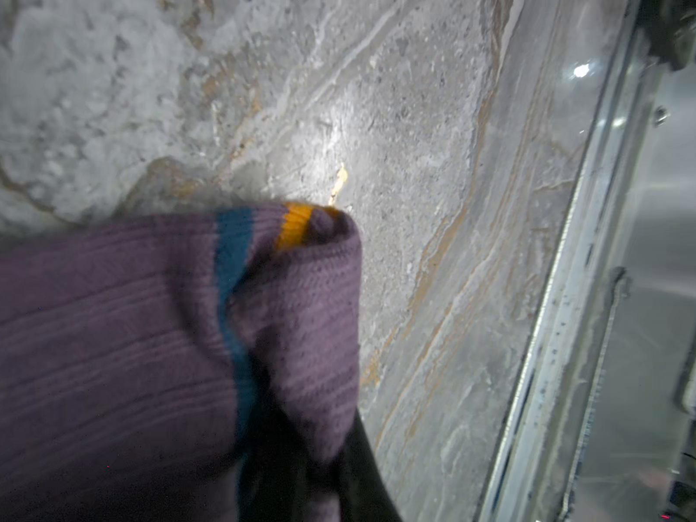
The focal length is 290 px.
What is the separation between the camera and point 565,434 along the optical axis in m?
0.22

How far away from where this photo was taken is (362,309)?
10.8 cm

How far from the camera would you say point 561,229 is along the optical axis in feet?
0.60

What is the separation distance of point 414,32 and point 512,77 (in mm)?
60

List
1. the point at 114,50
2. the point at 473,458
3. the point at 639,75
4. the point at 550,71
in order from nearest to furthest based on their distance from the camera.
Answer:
the point at 114,50 → the point at 550,71 → the point at 473,458 → the point at 639,75

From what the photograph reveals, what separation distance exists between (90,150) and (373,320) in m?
0.09

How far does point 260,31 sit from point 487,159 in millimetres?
104

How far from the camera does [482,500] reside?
0.19m

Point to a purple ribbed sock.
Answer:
[94, 339]

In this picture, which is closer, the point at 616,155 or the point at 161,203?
the point at 161,203

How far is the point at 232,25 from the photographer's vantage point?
6.8 cm

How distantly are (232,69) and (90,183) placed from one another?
0.04 meters

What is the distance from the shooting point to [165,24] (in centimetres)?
6.1

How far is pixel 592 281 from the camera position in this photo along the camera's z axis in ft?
0.70

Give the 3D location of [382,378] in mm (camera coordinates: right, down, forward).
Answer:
(13, 43, 121)

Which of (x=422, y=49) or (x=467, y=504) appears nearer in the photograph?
(x=422, y=49)

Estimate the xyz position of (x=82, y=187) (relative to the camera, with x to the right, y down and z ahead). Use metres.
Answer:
(-0.058, -0.015, 0.058)

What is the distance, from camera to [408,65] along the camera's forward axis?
3.92 inches
